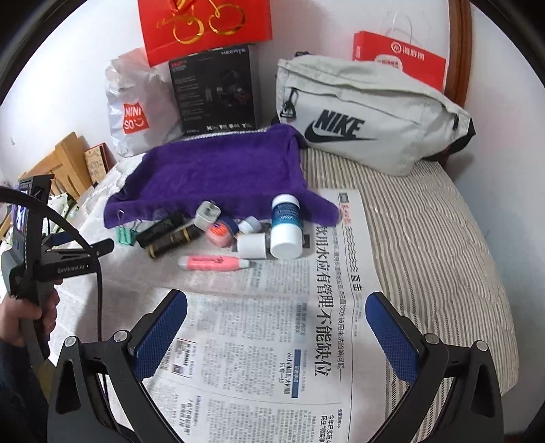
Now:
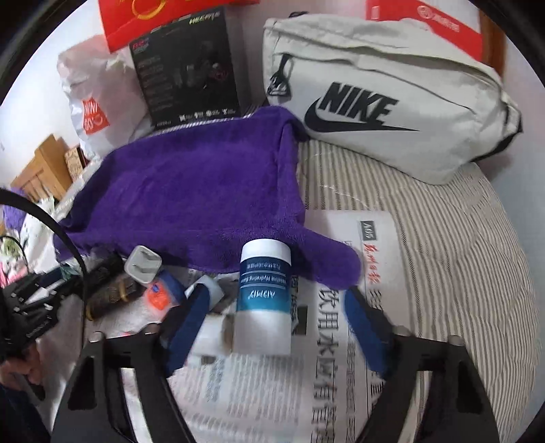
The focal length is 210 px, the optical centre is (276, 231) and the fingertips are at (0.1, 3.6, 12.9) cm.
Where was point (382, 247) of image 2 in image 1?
[352, 206]
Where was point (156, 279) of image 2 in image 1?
[217, 221]
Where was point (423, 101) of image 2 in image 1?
[383, 120]
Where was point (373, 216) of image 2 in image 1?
[347, 191]
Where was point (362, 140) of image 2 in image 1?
[343, 148]
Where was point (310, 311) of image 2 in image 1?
[311, 236]
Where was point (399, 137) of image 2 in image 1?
[366, 145]
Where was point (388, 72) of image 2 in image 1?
[360, 102]
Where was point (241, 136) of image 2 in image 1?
[260, 144]
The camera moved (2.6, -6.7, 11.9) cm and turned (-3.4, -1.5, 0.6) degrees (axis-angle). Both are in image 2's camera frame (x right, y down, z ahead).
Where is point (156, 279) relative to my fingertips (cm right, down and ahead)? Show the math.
Same point in image 1: (217, 221)
Lens distortion: too large to triangulate
Depth by eye ≈ 14.4 cm
Right of the camera ≈ -9.6 cm
Down from the camera ≈ 3.8 cm
From the fingertips = (right, down, depth) - fingertips = (-9.6, 3.8, 14.4) - (0.1, 3.6, 12.9) = (-9.7, 0.2, 1.5) cm
Between the fingers? no
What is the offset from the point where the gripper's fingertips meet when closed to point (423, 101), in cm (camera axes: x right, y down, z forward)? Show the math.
Same point in image 1: (383, 120)
Lens distortion: too large to triangulate
Depth by eye ≈ 15.1 cm
Right of the camera ≈ 15.8 cm
Down from the camera ≈ -14.0 cm
From the fingertips = (right, down, depth) - fingertips = (15.8, -14.0, 15.1) - (0.1, 3.6, 12.9) = (15.7, -17.6, 2.2) cm
Between the fingers? no
